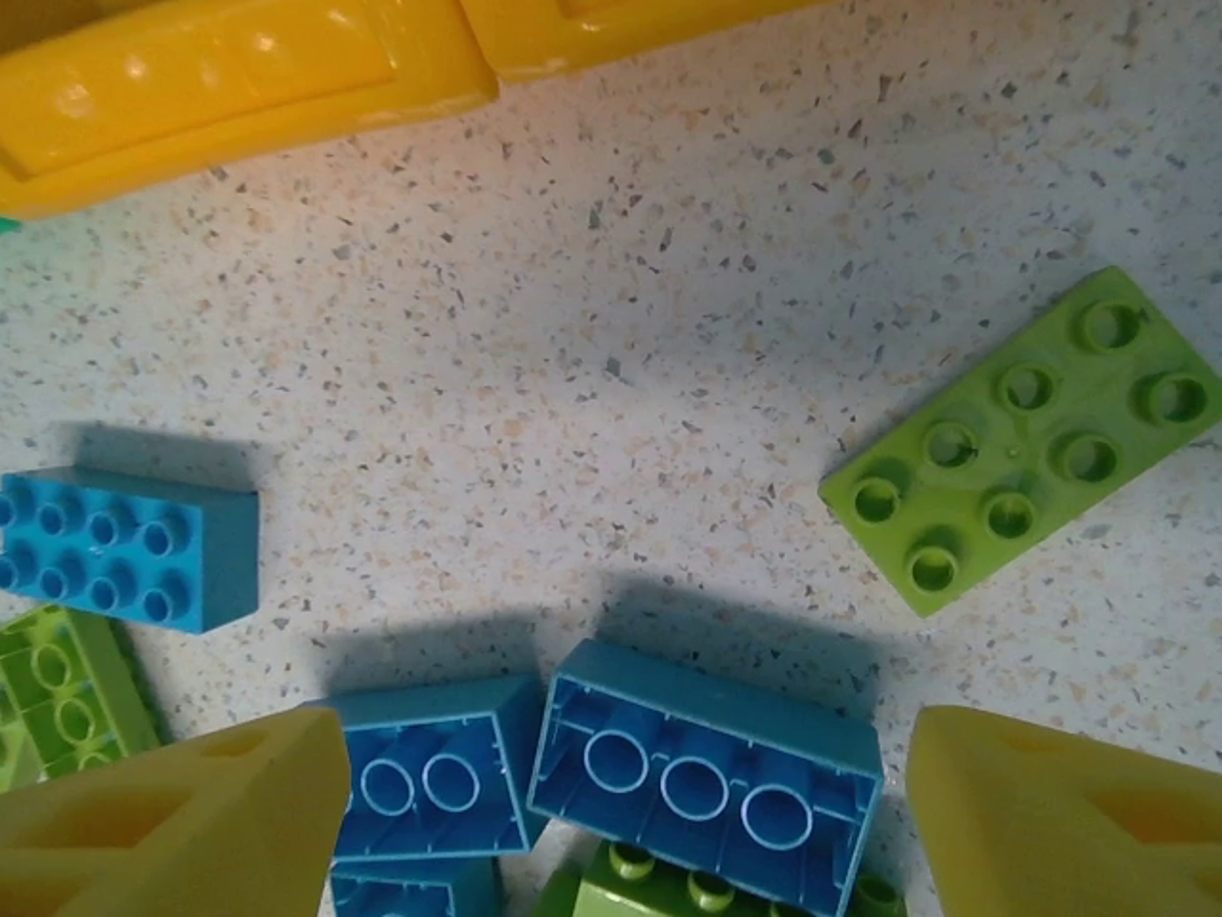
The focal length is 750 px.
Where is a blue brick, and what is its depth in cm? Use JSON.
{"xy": [443, 753], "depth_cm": 15.8}
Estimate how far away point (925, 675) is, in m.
0.151
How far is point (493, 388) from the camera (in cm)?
16.9
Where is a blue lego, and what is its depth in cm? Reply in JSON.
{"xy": [736, 782], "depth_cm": 14.5}
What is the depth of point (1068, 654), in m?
0.143
